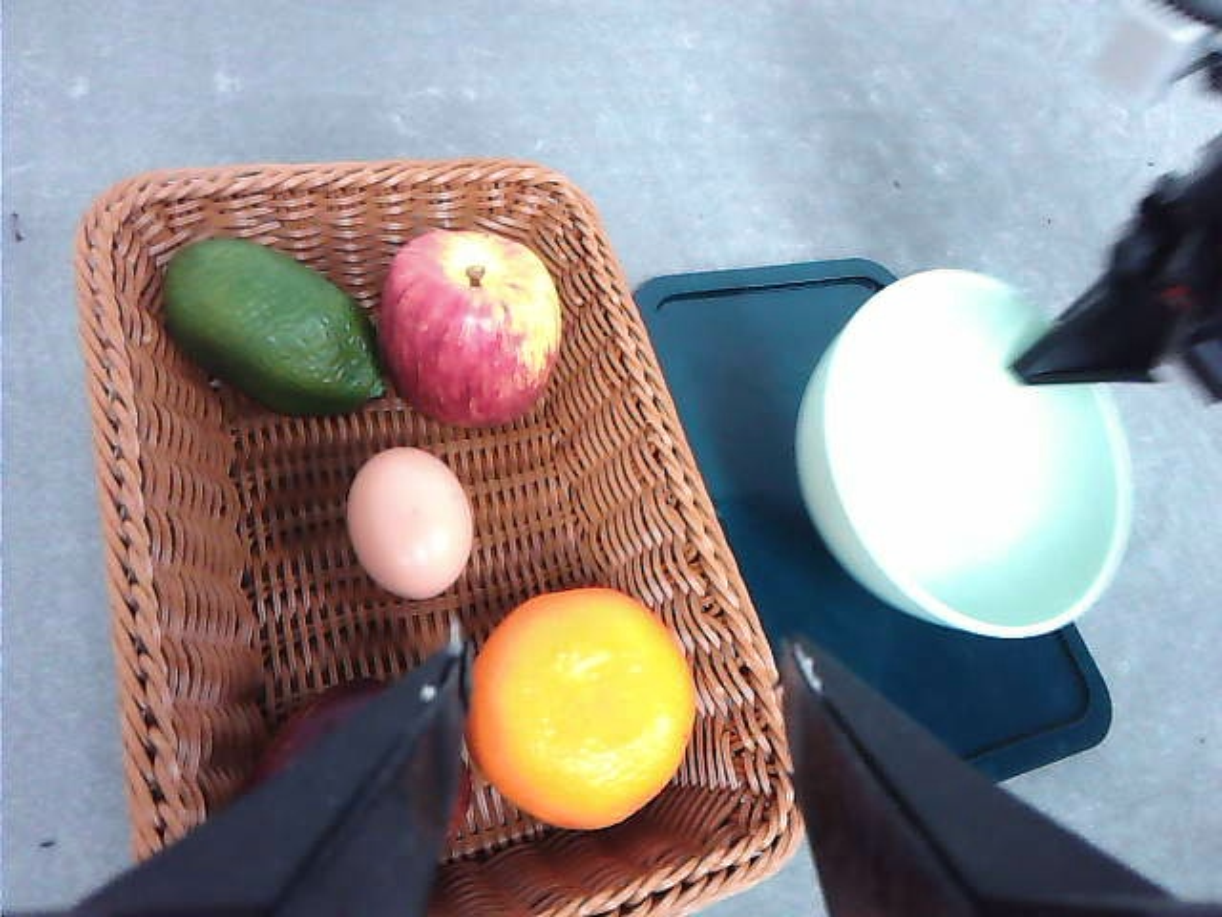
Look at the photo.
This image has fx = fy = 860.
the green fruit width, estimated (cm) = 5.3
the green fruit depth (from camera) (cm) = 31.2
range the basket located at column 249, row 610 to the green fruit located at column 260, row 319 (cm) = 10.4
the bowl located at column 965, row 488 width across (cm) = 14.1
